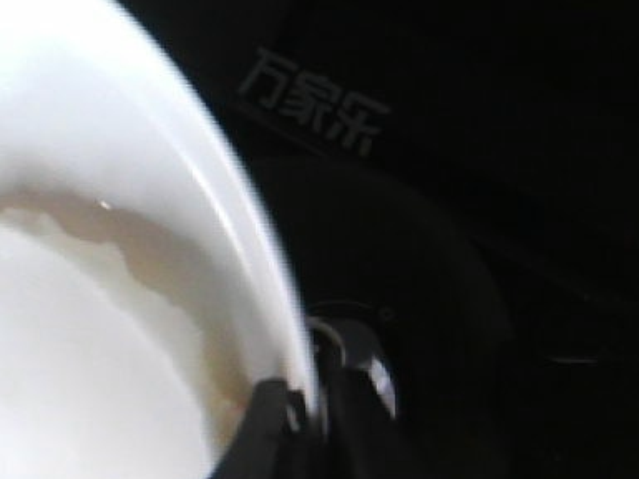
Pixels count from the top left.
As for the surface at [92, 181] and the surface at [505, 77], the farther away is the surface at [505, 77].
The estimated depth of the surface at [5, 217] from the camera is 0.13 metres.
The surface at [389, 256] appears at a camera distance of 0.21 metres.
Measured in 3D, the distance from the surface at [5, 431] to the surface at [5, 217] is 0.03 metres.
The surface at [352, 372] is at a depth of 0.12 metres.
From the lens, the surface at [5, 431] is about 0.13 metres away.
